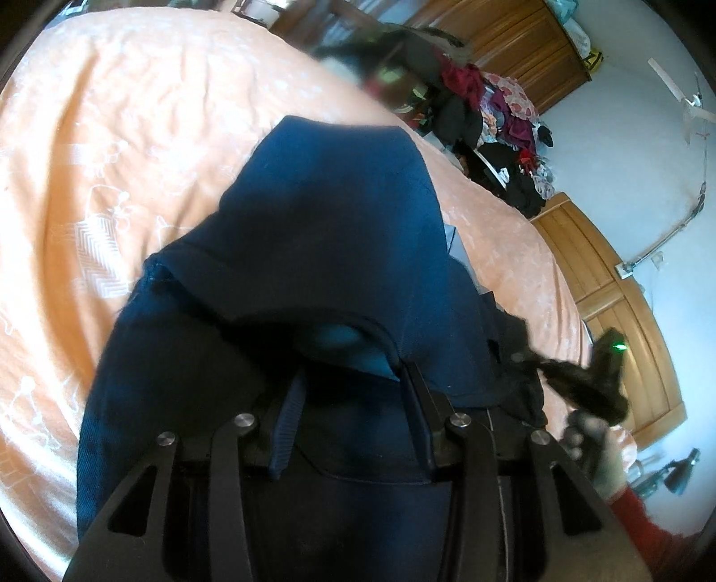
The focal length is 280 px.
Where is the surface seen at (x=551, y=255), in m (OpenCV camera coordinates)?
(0.919, -0.205, 1.052)

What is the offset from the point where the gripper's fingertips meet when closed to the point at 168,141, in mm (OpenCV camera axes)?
(-129, -144, 4)

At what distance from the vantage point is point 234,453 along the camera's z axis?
56 millimetres

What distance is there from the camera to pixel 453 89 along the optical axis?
112.9cm

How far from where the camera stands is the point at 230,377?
0.103 m

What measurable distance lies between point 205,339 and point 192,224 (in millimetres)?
68

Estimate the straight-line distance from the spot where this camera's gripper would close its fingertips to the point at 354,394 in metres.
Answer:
0.016

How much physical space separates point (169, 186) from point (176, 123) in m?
0.076

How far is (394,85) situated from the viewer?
1209mm

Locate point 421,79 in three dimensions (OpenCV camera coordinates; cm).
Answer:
(36.7, -123.3, 114.6)

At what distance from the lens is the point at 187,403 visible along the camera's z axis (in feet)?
0.290

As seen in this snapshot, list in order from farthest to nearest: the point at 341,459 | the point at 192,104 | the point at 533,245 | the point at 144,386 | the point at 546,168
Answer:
1. the point at 546,168
2. the point at 533,245
3. the point at 192,104
4. the point at 341,459
5. the point at 144,386

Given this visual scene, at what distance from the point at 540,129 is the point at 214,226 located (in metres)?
2.361

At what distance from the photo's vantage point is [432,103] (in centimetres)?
125.4

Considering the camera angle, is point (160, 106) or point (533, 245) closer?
point (160, 106)

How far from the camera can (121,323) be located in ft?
0.265

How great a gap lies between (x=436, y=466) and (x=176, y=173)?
19.4cm

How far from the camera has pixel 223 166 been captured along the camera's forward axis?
0.164m

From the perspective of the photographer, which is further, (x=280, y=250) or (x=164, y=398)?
(x=280, y=250)

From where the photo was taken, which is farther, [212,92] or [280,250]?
[212,92]

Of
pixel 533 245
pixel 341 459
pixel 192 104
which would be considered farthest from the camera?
pixel 533 245

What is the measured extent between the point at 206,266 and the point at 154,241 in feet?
0.113

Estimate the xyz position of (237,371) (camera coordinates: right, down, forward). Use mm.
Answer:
(-50, 30, 106)

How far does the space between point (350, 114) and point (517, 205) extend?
1.338 m

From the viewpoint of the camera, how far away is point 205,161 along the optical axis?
15.3 centimetres

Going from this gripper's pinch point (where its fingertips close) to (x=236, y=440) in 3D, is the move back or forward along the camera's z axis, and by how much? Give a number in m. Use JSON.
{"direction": "back", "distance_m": 0.069}

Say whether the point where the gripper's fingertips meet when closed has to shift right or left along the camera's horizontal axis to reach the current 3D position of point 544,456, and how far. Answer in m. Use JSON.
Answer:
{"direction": "right", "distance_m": 0.051}
